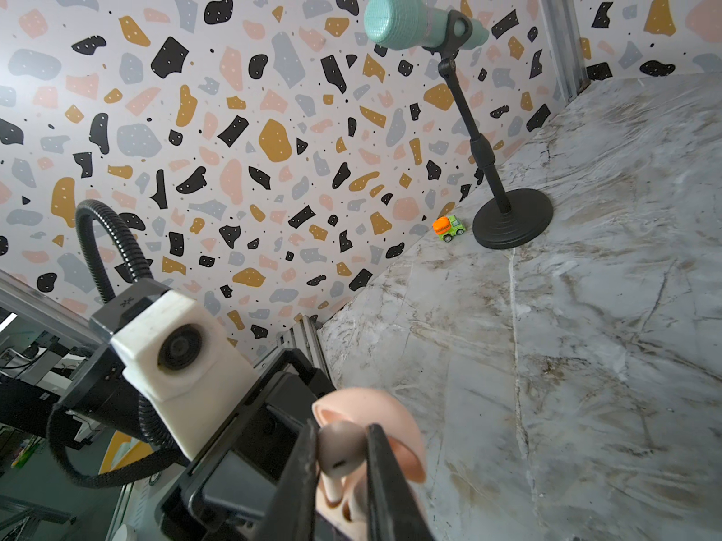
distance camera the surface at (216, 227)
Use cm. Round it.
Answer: 56 centimetres
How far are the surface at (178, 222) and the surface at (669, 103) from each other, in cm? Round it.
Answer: 80 centimetres
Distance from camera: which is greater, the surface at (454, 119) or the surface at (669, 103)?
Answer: the surface at (454, 119)
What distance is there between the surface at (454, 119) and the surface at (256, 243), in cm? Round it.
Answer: 46 centimetres
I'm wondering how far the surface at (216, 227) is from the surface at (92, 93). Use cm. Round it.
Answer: 25 centimetres
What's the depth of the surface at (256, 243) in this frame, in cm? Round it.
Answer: 59 centimetres
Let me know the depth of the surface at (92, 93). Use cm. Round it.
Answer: 43 centimetres
